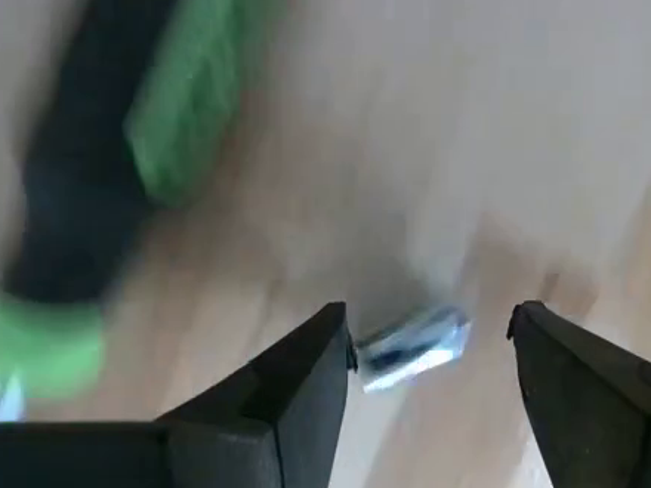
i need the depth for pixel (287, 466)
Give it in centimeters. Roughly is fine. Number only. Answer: 6
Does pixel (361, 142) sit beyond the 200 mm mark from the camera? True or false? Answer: false
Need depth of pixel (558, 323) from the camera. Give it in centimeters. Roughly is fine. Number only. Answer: 9
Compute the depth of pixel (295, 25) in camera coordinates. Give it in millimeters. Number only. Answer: 111
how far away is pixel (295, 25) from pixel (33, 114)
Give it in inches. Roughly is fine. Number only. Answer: 2
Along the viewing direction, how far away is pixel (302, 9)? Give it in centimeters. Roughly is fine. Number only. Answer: 11
